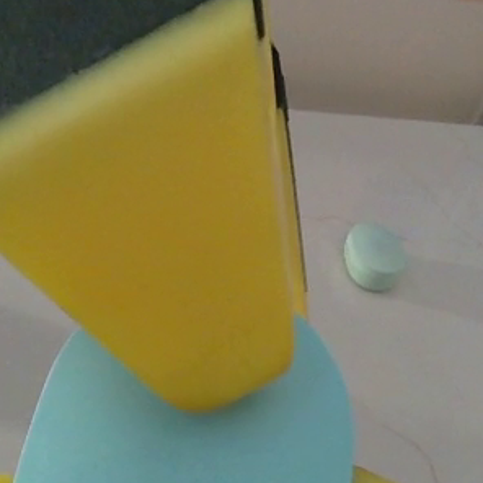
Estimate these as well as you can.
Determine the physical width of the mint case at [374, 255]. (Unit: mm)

47 millimetres

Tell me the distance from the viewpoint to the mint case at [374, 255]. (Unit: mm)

488 millimetres

